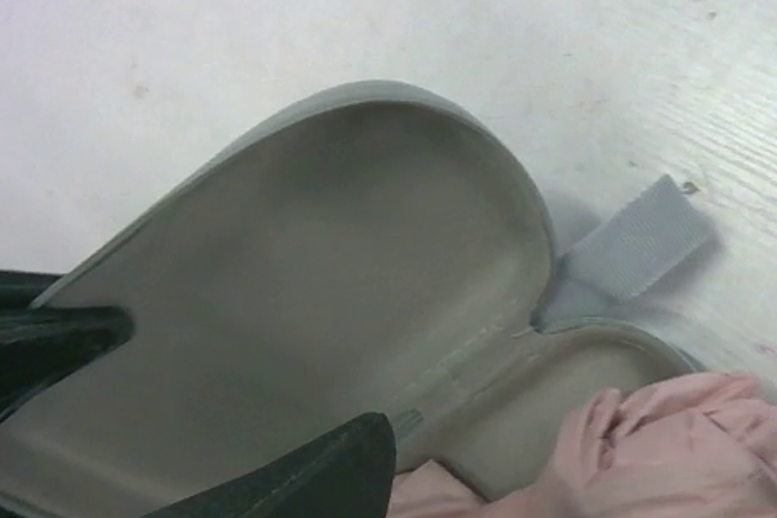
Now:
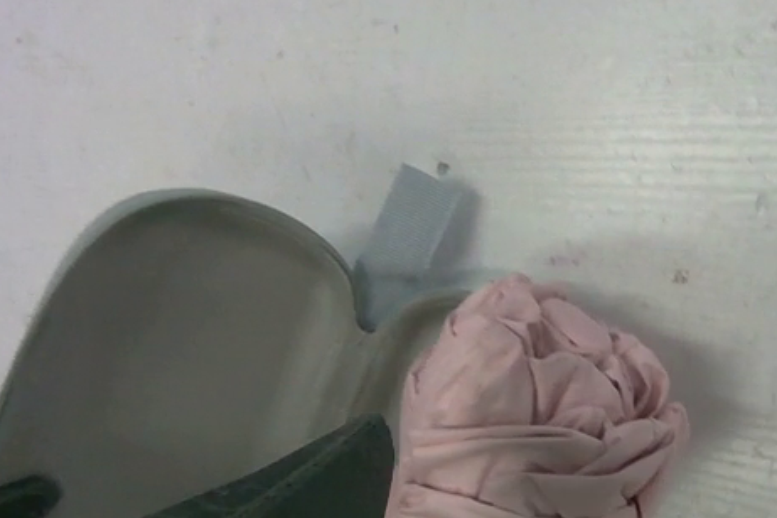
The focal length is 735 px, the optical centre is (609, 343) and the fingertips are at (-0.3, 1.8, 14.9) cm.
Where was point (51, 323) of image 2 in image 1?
[227, 172]
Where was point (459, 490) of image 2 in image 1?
out of view
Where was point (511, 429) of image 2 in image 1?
out of view
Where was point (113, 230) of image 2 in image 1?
[345, 109]
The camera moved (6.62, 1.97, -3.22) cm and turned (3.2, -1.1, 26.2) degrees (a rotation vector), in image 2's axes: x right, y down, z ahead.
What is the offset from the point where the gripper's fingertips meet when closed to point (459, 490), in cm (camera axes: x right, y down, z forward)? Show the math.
Same point in image 1: out of view, so can't triangulate
Estimated depth ≈ 18.4 cm
Right of the camera = (x - centre x) * depth / focal length = (459 - 609) * 18.4 / 735 = -3.8 cm
Down from the camera = (y - centre y) * depth / focal length = (490 - 343) * 18.4 / 735 = 3.7 cm
From the fingertips = (right, down, depth) - fingertips = (-3.8, 3.7, 18.4) - (-0.3, 1.8, 14.9) = (-3.5, 1.9, 3.5) cm
Between the fingers? no
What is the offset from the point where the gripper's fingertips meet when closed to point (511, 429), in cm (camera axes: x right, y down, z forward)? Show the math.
Same point in image 1: out of view, so can't triangulate
Estimated depth ≈ 17.9 cm
Right of the camera = (x - centre x) * depth / focal length = (511 - 609) * 17.9 / 735 = -2.4 cm
Down from the camera = (y - centre y) * depth / focal length = (429 - 343) * 17.9 / 735 = 2.1 cm
From the fingertips = (right, down, depth) - fingertips = (-2.4, 2.1, 17.9) - (-0.3, 1.8, 14.9) = (-2.1, 0.3, 3.0) cm
Between the fingers? no
